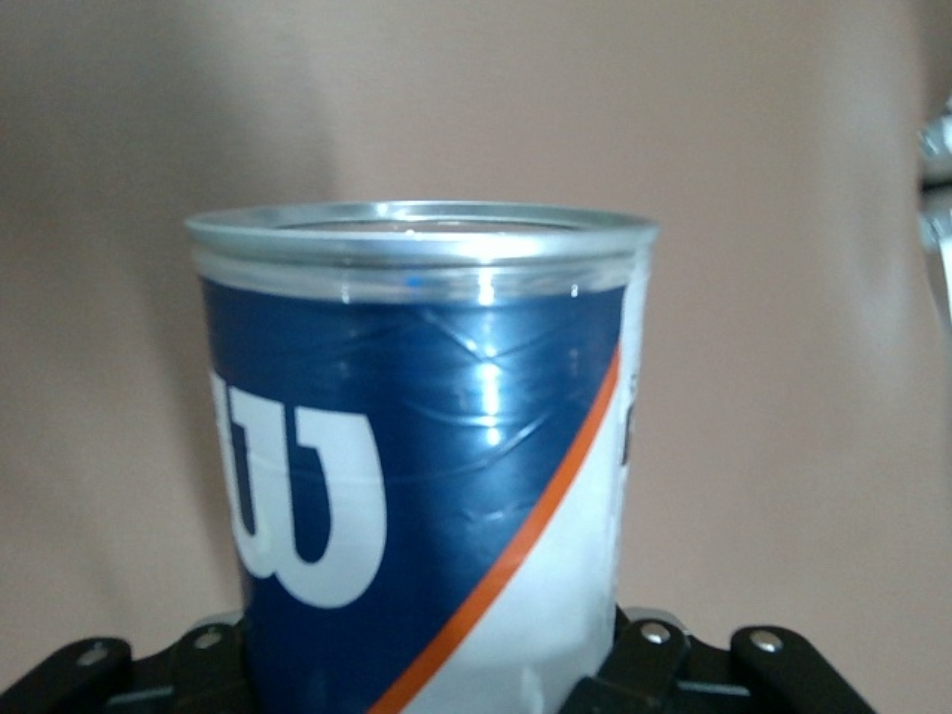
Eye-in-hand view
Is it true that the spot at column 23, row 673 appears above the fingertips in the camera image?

no

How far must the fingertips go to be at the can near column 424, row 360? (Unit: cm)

10

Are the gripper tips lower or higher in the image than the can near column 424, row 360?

lower

